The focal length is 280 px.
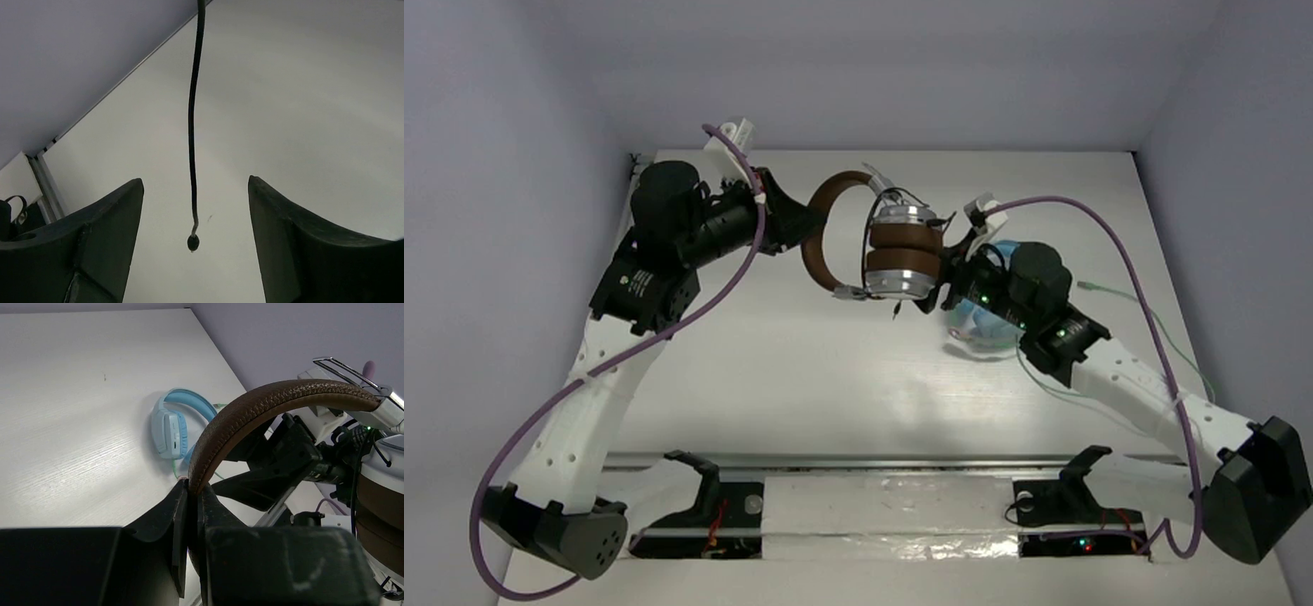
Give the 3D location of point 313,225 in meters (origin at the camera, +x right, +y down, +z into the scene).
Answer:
(0.033, 0.022, 0.081)

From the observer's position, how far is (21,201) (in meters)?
0.589

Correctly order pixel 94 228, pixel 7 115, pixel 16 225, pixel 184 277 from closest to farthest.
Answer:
1. pixel 94 228
2. pixel 184 277
3. pixel 16 225
4. pixel 7 115

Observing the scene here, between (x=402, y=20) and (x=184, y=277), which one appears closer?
(x=184, y=277)

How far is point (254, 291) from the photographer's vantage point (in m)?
0.340

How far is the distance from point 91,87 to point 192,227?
0.483m

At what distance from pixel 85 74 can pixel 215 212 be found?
1.624 ft

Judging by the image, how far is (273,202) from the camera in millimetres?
104

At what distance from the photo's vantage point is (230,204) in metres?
0.411

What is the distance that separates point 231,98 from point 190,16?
14.83 inches

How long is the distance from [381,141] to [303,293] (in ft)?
1.237

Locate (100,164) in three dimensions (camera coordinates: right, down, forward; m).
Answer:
(-0.204, 0.027, 0.562)

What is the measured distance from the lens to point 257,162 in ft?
1.403

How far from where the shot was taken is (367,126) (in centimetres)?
38.8

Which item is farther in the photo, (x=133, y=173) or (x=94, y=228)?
(x=133, y=173)

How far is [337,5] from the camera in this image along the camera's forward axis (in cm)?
53.0

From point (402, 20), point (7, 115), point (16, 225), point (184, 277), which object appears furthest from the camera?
point (7, 115)

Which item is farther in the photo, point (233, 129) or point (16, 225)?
point (16, 225)

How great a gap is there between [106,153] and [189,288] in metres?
0.323

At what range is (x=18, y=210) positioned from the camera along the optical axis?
1.896ft

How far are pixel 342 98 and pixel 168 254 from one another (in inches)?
14.00

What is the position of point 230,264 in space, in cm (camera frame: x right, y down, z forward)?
(3.7, 15.0, 36.8)

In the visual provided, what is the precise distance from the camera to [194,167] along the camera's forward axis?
0.469 metres
